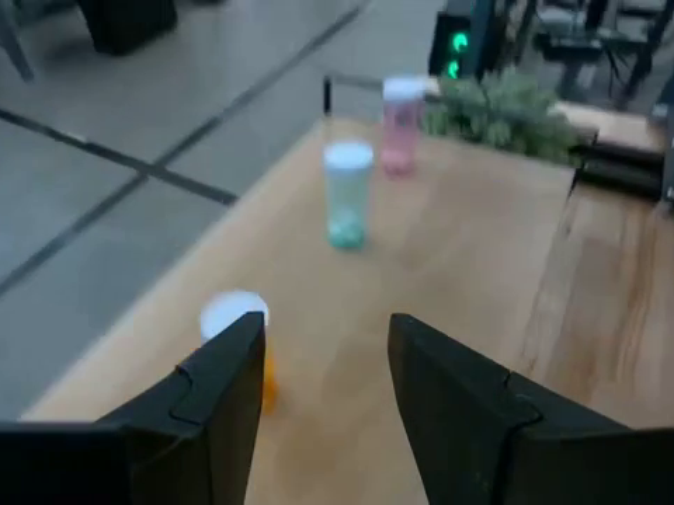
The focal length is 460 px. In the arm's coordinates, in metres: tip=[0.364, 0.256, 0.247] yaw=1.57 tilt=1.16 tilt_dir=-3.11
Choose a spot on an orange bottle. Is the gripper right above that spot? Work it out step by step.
Orange bottle: pixel (226, 309)
Spot straight below the gripper: (340, 498)
Error right in the image ≈ -0.040 m
Error up in the image ≈ 0.049 m
Image right, in the arm's axes = (cos(yaw), sin(yaw)) = (cos(1.57), sin(1.57)) = (0.001, 1.000)
Image up, in the arm's axes = (-sin(yaw), cos(yaw)) = (-1.000, 0.001)
Move = error right × image right + error up × image up = -0.040 × (0.001, 1.000) + 0.049 × (-1.000, 0.001) = (-0.049, -0.040) m
Target = tip + move = (0.364, 0.256) + (-0.049, -0.040) = (0.315, 0.216) m
Length of the move = √((-0.049)² + (-0.040)²) = 0.063 m
Lined up (within 0.02 m)? 0.063 ≥ 0.02, so no
